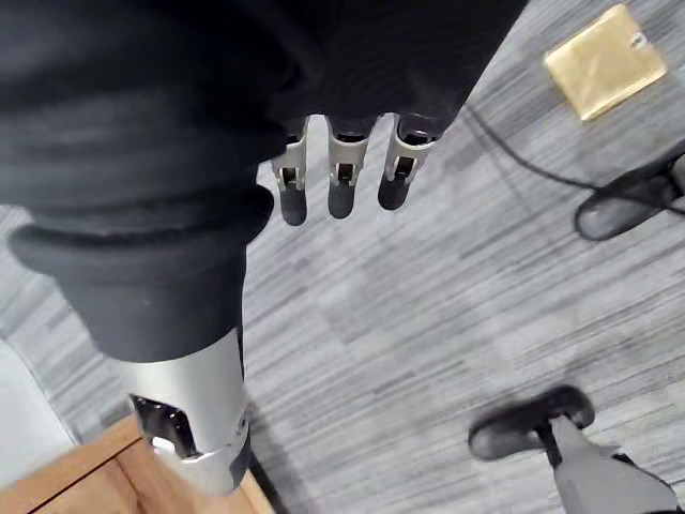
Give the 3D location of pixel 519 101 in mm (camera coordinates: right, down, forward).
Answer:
(295, -266, 509)

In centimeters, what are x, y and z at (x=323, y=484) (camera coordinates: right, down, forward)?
(-1.8, 43.3, 65.0)

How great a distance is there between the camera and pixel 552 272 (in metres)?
0.507

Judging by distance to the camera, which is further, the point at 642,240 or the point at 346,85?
the point at 642,240

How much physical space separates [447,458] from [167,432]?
2.065 ft

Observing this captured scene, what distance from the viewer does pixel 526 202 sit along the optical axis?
1.683 feet

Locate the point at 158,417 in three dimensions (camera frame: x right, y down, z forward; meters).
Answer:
(-0.037, 0.032, 0.069)

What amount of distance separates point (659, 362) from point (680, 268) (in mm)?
142

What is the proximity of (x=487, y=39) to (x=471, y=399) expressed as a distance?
0.594 metres

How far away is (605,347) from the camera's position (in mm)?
491

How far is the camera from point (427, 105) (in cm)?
8.1

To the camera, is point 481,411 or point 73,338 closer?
point 481,411

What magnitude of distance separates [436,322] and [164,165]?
1.860 feet

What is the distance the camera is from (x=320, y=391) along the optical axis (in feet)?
2.093

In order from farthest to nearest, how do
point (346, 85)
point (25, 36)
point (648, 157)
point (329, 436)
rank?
1. point (329, 436)
2. point (648, 157)
3. point (346, 85)
4. point (25, 36)

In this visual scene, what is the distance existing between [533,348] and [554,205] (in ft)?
0.753

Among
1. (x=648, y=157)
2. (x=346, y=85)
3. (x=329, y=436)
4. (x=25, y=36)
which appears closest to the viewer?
(x=25, y=36)

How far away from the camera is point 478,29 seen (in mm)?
61

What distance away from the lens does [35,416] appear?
0.874 m

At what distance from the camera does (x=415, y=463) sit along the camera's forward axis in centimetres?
58.9

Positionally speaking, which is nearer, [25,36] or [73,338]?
[25,36]

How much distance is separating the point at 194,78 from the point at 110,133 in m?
0.013

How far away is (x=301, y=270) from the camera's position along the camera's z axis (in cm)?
63.5
